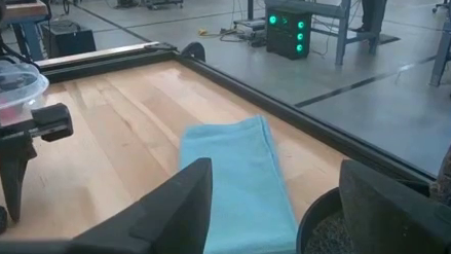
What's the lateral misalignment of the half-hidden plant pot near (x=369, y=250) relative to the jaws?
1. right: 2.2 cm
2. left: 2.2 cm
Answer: 1.
